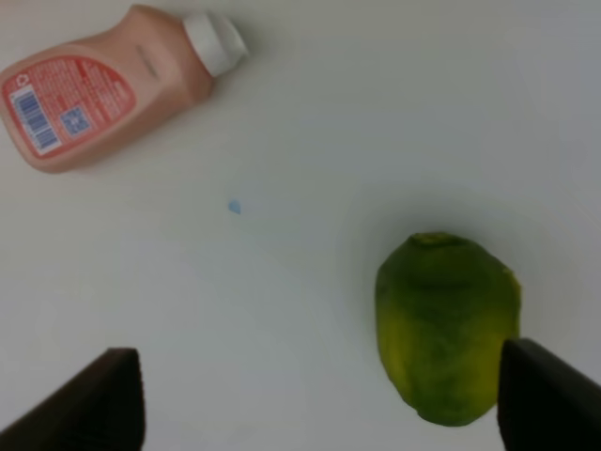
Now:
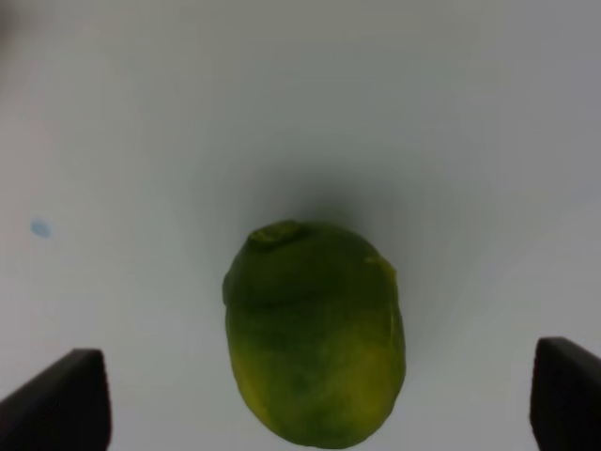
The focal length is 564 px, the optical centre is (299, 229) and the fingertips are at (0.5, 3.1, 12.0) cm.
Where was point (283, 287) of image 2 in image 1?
[439, 275]
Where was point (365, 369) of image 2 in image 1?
[492, 352]
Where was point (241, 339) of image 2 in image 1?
[399, 309]
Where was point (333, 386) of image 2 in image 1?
[466, 360]
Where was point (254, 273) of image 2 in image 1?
[415, 262]
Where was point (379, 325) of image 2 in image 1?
[508, 322]
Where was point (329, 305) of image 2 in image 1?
[473, 296]
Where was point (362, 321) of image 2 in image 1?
[497, 316]
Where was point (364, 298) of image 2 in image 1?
[499, 297]
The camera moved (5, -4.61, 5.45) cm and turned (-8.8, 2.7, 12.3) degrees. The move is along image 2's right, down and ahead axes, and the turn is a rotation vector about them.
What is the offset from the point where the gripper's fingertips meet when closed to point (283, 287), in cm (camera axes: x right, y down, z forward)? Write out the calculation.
Match in image 1: (439, 275)
Lens distortion: small
Without the rotation = (439, 275) rotated by (8.8, -2.7, -12.3) degrees = (409, 161)
Shift in x = 409 - 283 = 126 px
Pixels from centre = 409 - 299 = 110 px
Depth = (focal length * move right - pixels from centre * move ahead) / shift = (564 * 5 - 110 * 5.45) / 126 = (2820 - 599.5) / 126 = 2220.5 / 126 = 17.6 cm
Right of the camera = (x - centre x) * depth / focal length = (283 - 299) * 17.6 / 564 = -0.5 cm
Down from the camera = (y - centre y) * depth / focal length = (287 - 229) * 17.6 / 564 = 1.8 cm
Offset = (right, down, depth) - fingertips = (-0.5, 1.8, 17.6) - (0.5, 3.1, 12.0) = (-1.0, -1.3, 5.6) cm
Between the fingers? no
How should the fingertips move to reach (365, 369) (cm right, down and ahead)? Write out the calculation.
Match in image 1: (492, 352)
Lens distortion: small
Without the rotation = (492, 352) rotated by (8.8, -2.7, -12.3) degrees = (472, 224)
Shift in y = 224 - 369 = -145 px
Pixels from centre = 224 - 229 = -5 px
Depth = (focal length * move down - pixels from centre * move ahead) / shift = (564 * (-4.61) - (-5) * 5.45) / (-145) = (-2600.04 - (-27.25)) / (-145) = -2572.79 / (-145) = 17.7 cm
Right of the camera = (x - centre x) * depth / focal length = (365 - 299) * 17.7 / 564 = 2.1 cm
Down from the camera = (y - centre y) * depth / focal length = (369 - 229) * 17.7 / 564 = 4.4 cm
Offset = (right, down, depth) - fingertips = (2.1, 4.4, 17.7) - (0.5, 3.1, 12.0) = (1.6, 1.3, 5.7) cm
Between the fingers? no
